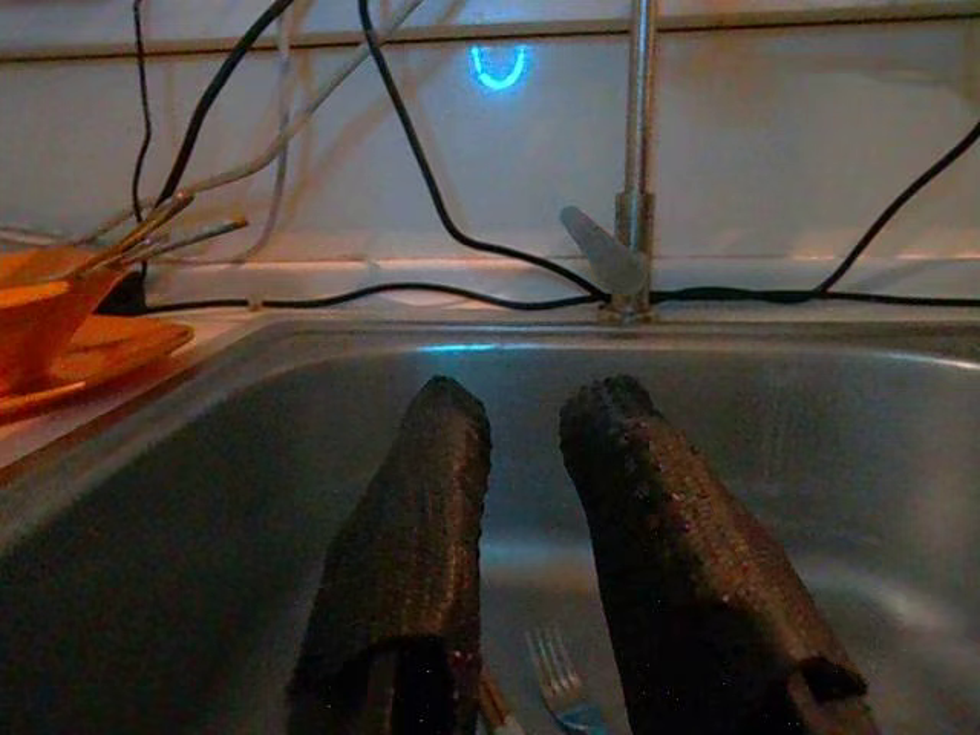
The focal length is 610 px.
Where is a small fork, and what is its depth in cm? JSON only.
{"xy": [559, 683], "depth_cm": 35.2}
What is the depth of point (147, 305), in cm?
51.0
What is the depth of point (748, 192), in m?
0.457
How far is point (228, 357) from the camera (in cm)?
38.6
